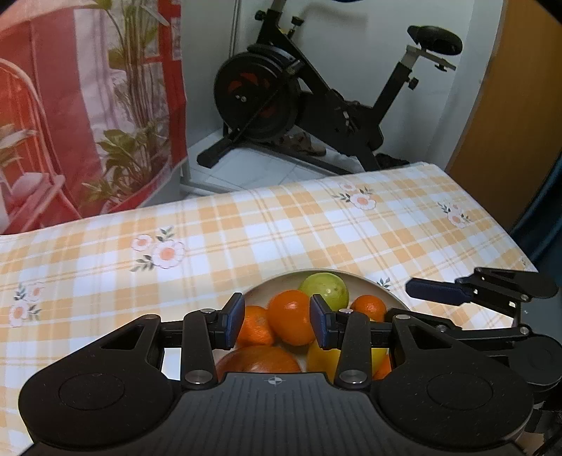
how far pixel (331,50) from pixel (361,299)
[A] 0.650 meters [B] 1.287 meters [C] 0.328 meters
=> B
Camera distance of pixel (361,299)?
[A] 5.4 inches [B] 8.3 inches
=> B
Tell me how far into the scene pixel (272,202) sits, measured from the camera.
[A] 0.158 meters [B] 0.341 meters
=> B
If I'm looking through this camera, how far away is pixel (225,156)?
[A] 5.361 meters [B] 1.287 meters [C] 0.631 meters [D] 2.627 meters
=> B
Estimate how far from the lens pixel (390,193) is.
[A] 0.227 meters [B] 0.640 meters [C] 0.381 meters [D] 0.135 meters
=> C
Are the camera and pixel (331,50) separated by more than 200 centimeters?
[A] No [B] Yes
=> A
